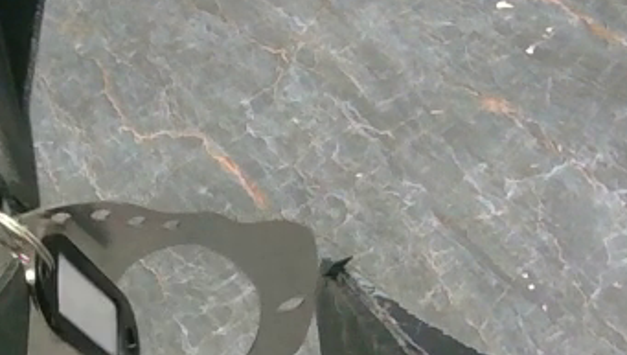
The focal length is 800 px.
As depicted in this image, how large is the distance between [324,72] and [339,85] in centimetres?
1.6

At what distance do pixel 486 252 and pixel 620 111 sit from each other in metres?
0.139

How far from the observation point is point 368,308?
0.383 feet

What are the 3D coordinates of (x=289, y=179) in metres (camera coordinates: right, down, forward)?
(-0.017, 0.001, 0.517)

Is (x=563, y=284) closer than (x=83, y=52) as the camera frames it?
Yes

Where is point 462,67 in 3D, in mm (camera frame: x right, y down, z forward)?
(99, -75, 569)

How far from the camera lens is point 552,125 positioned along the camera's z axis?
1.760 feet

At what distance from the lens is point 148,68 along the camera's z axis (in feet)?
1.903

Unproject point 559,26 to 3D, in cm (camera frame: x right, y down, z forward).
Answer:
(16.7, -10.4, 58.7)

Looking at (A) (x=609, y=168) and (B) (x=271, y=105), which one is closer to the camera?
(A) (x=609, y=168)

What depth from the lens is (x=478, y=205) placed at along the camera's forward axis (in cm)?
50.2

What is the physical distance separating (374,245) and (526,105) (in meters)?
0.146

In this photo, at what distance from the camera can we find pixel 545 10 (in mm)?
597

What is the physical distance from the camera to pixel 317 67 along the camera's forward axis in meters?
0.575

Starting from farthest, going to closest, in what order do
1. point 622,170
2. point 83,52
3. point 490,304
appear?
point 83,52 > point 622,170 > point 490,304

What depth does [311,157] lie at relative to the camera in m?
0.528

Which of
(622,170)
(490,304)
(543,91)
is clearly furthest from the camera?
(543,91)

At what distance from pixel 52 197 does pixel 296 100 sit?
0.591ft

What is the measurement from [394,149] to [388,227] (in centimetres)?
5.9

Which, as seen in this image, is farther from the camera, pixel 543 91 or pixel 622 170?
pixel 543 91

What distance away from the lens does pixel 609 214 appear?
1.626 ft

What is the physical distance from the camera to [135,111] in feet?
1.823

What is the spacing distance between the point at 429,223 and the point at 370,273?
50 mm
